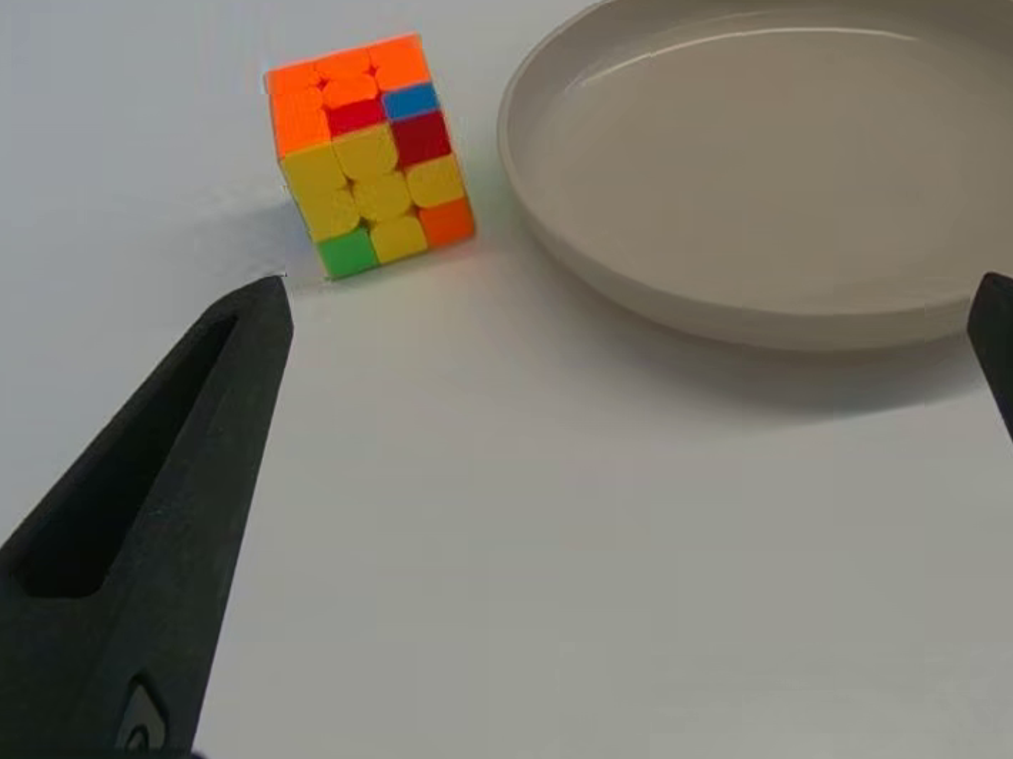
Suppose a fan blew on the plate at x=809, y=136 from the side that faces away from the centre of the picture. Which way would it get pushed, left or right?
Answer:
left
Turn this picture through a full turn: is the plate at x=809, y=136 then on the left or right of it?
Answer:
right
